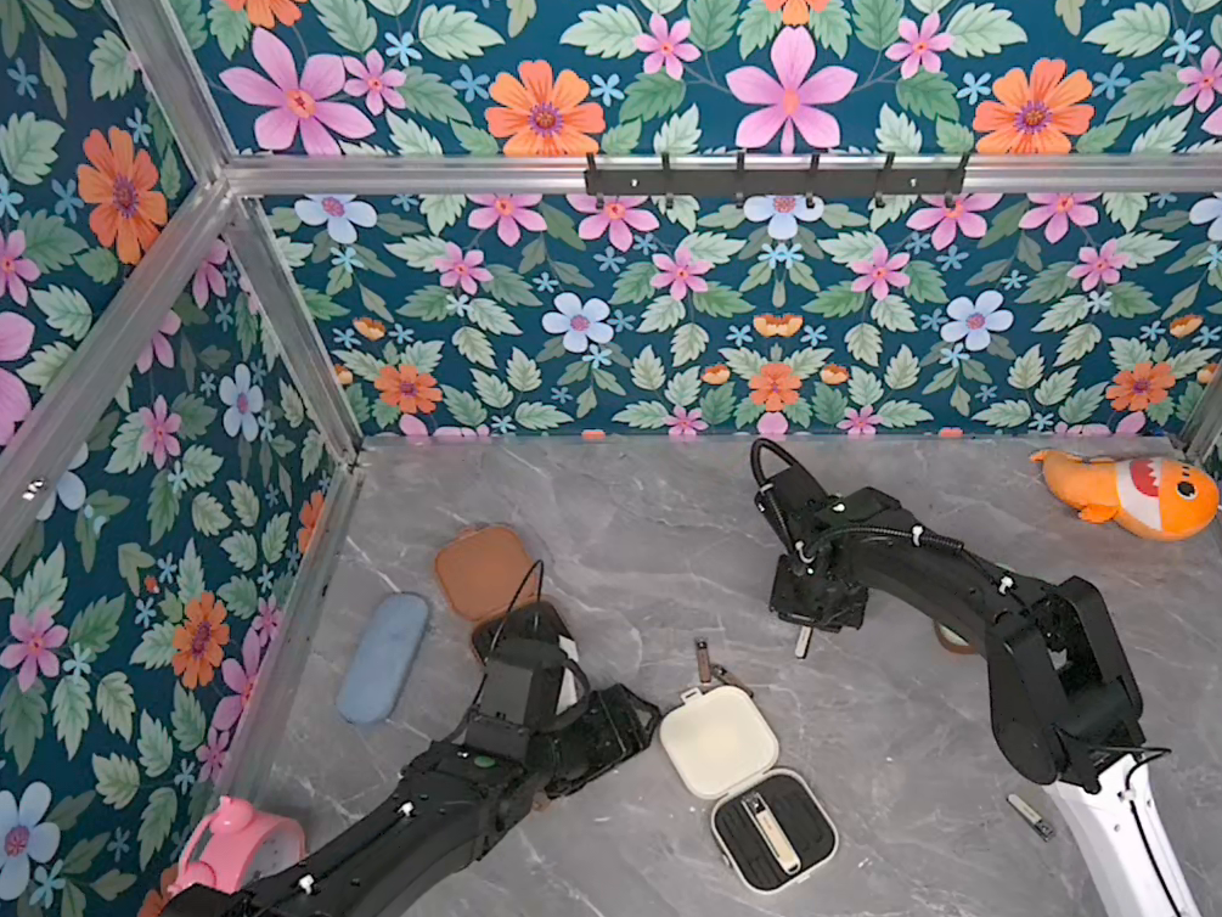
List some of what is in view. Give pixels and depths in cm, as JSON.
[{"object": "small silver nail clipper", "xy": [1021, 809], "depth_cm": 90.0}, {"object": "orange clownfish plush toy", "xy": [1150, 495], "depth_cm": 105.8}, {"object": "black hook rail", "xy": [663, 180], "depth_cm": 93.9}]
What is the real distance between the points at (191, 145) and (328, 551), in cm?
49.0
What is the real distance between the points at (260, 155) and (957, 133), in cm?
73.9
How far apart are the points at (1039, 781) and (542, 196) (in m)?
0.775
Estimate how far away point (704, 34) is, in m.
0.849
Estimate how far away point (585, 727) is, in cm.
79.3
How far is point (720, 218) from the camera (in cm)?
101.1
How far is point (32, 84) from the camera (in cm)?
72.0
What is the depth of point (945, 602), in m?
0.675
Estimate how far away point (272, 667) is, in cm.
106.5
